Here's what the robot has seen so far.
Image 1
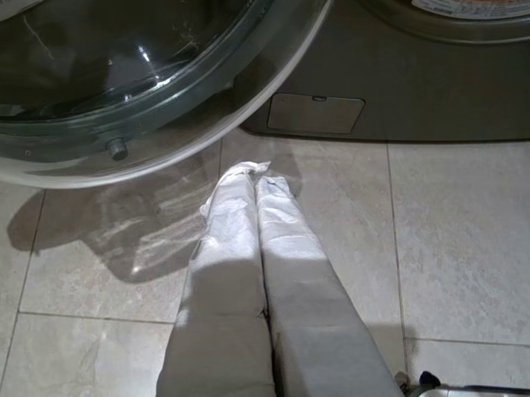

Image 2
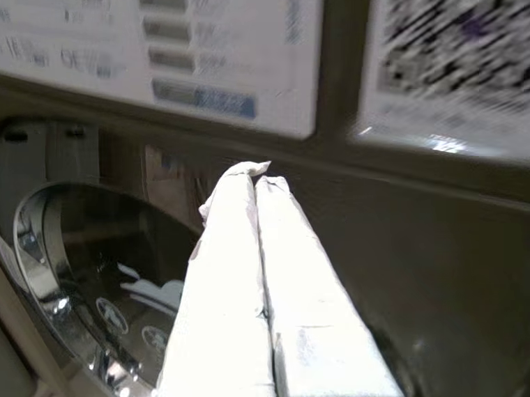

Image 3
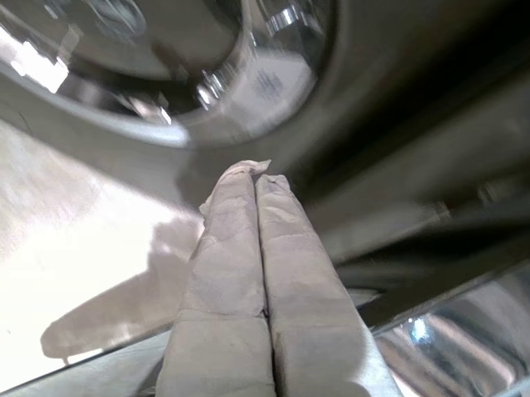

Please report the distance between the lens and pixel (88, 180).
35.1 inches
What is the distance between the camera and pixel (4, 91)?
27.3 inches
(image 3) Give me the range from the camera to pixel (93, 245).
34.3 inches
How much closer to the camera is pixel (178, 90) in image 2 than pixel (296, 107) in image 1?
23.1 inches
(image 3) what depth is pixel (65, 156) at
34.9 inches
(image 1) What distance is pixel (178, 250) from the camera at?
32.6 inches
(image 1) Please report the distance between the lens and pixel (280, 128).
35.5 inches
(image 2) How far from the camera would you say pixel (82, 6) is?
9.8 inches
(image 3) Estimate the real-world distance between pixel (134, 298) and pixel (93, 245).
5.2 inches
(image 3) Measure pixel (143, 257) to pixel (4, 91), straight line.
15.3 inches
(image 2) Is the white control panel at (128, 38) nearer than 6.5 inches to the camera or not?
no
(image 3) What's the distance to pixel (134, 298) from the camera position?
34.4 inches
